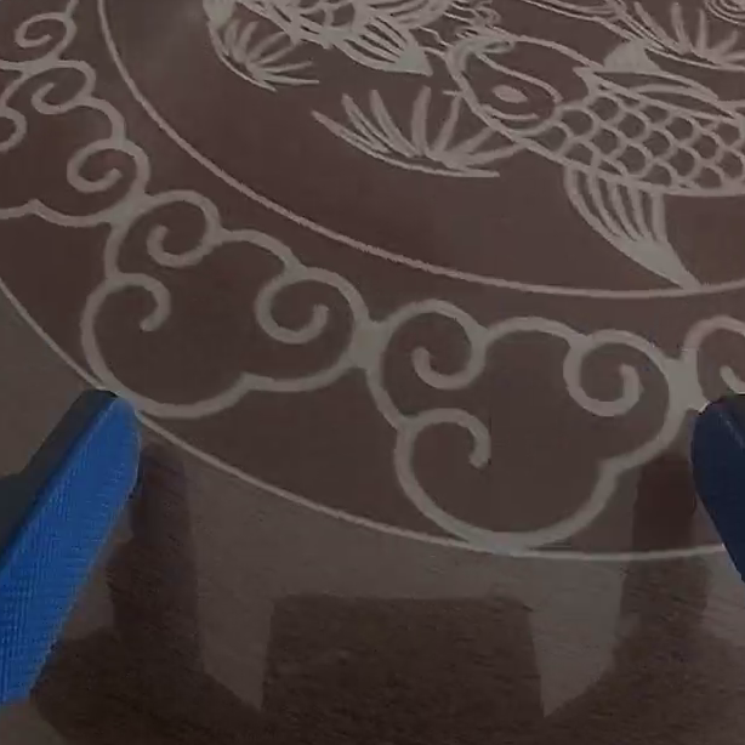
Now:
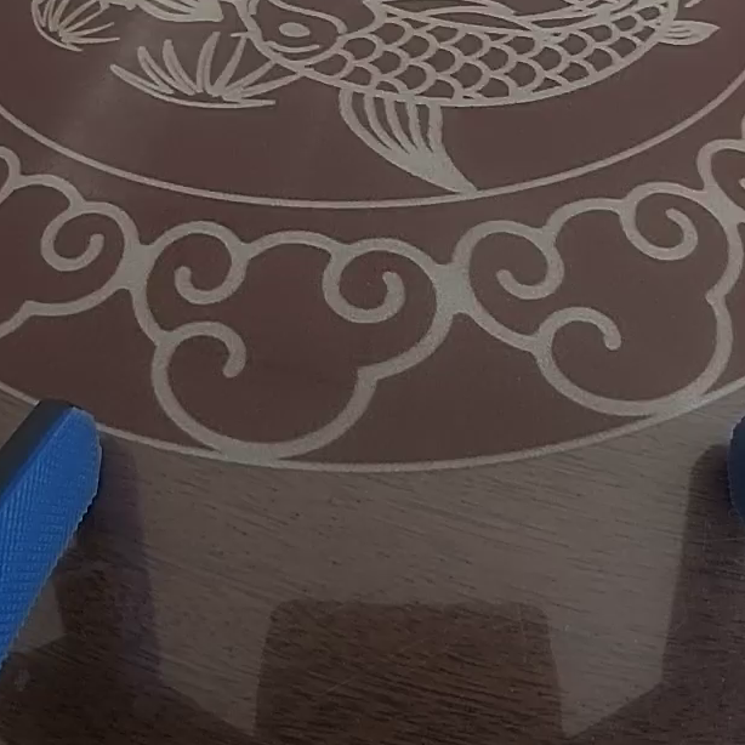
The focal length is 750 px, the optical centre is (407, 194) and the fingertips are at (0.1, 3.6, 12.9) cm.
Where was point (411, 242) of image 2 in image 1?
[644, 334]
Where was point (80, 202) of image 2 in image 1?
[297, 266]
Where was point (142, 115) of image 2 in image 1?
[355, 174]
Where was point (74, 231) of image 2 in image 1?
[293, 298]
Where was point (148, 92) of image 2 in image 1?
[360, 148]
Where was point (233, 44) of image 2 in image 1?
[447, 103]
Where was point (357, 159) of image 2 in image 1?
[588, 245]
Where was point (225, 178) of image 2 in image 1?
[454, 254]
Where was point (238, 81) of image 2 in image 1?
[458, 147]
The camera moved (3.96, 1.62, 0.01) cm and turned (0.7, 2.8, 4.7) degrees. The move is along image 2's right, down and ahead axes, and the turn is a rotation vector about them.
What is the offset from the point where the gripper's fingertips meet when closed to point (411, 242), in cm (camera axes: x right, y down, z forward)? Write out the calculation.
Same point in image 1: (644, 334)
Lens distortion: small
With the camera's turn undone = (644, 334) rotated by (-0.7, -2.8, -4.7) degrees = (616, 323)
Disparity in x = 616 - 411 = 205 px
Pixels from centre = 616 - 407 = 209 px
Depth = (focal length * move right - pixels from centre * move ahead) / disparity = (750 * 3.96 - 209 * 0.01) / 205 = (2970 - 2.09) / 205 = 2967.91 / 205 = 14.5 cm
Right of the camera = (x - centre x) * depth / focal length = (411 - 407) * 14.5 / 750 = 0.1 cm
Down from the camera = (y - centre y) * depth / focal length = (242 - 194) * 14.5 / 750 = 0.9 cm
Offset = (right, down, depth) - fingertips = (0.1, 0.9, 14.5) - (0.1, 3.6, 12.9) = (0.0, -2.7, 1.6) cm
Is that point where the fingertips would close? no
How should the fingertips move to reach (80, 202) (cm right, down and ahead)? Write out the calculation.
Same point in image 1: (297, 266)
Lens distortion: too large to triangulate
Depth by eye ≈ 14.3 cm
Right of the camera ≈ -6.7 cm
Down from the camera ≈ 0.2 cm
Offset = (right, down, depth) - fingertips = (-6.7, 0.2, 14.3) - (0.1, 3.6, 12.9) = (-6.8, -3.4, 1.4) cm
Is that point where the fingertips would close? no
